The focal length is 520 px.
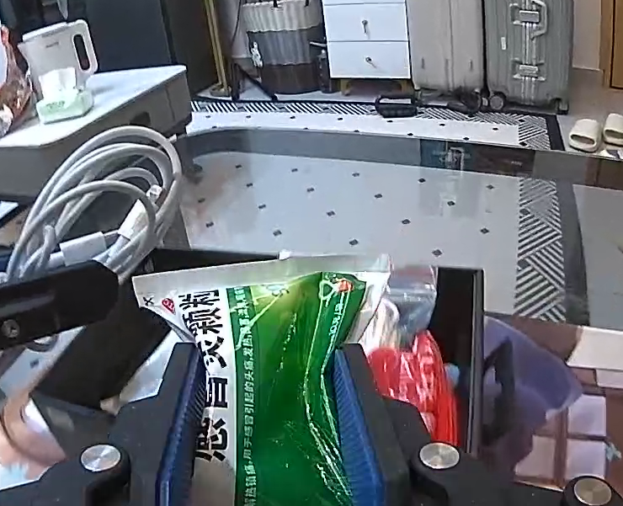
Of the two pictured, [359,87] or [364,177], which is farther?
[359,87]

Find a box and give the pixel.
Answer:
[462, 317]

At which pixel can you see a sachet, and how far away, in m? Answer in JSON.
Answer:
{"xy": [285, 368], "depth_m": 0.124}

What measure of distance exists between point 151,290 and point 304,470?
0.205ft

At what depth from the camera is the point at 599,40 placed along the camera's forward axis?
1990 mm

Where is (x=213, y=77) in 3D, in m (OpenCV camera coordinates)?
(-0.489, -0.893, 2.486)

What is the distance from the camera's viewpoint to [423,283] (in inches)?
9.16

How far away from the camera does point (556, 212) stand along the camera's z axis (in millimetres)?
433

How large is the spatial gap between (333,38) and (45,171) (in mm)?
1387

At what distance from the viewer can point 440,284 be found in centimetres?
23.9

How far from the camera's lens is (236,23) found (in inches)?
90.54

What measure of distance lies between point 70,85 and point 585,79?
216.4 centimetres

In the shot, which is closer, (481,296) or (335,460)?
(335,460)

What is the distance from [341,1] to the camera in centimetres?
191.0

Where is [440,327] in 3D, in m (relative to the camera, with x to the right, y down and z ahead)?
(0.065, 0.037, 0.251)

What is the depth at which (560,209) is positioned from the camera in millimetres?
438

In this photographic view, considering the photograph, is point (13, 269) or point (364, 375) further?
point (13, 269)

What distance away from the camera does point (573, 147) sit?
5.115ft

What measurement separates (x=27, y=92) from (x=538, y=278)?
1339 millimetres
